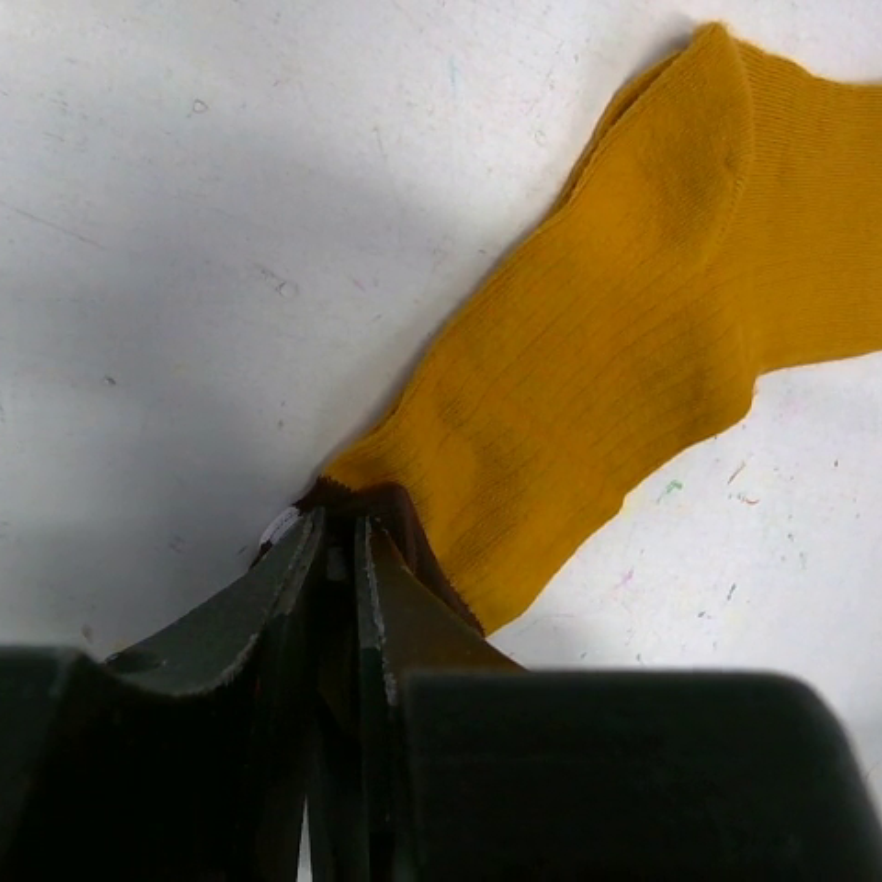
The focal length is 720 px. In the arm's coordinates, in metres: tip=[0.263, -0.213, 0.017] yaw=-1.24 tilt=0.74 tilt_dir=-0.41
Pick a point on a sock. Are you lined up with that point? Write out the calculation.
Sock: at (750, 221)
Spot straight below the gripper: (337, 530)
Error right in the image: about 0.126 m
Error up in the image: about 0.059 m
Image right, in the arm's axes = (cos(yaw), sin(yaw)) = (cos(-1.24), sin(-1.24)) = (0.325, -0.946)
Image up, in the arm's axes = (-sin(yaw), cos(yaw)) = (0.946, 0.325)
Move = error right * image right + error up * image up = 0.126 * (0.325, -0.946) + 0.059 * (0.946, 0.325) = (0.097, -0.100) m
Goal = tip + move = (0.263, -0.213) + (0.097, -0.100) = (0.360, -0.313) m
Distance to move = sqrt(0.097^2 + (-0.100)^2) = 0.139 m
Lined up (within 0.02 m)? 0.139 >= 0.02, so no
